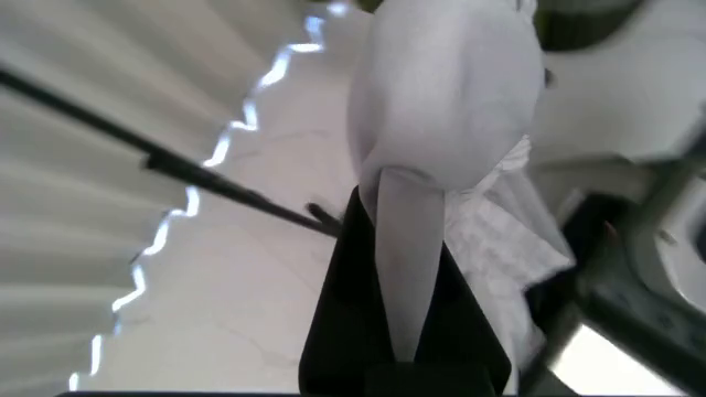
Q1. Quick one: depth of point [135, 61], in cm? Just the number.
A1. 104.1

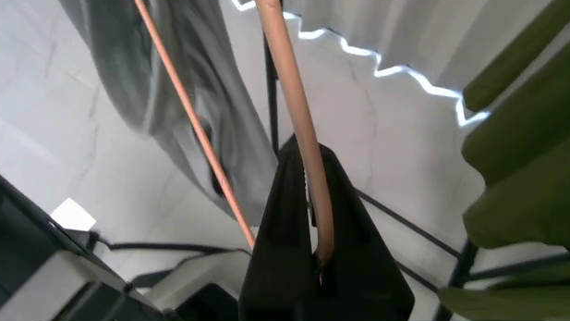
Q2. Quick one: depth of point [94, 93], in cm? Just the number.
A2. 126.2

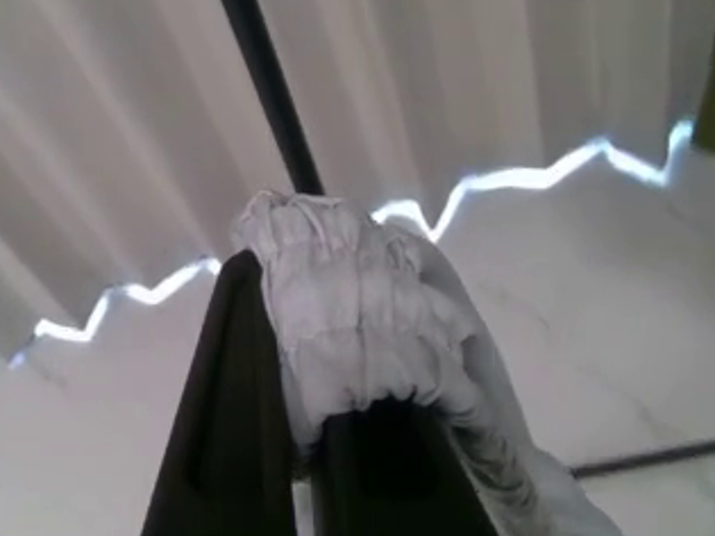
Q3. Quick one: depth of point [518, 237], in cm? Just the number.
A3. 147.4

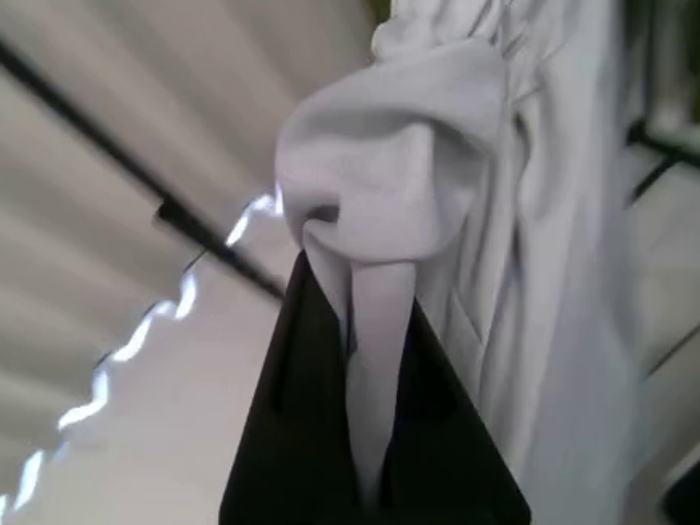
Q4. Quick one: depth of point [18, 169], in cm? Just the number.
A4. 106.0

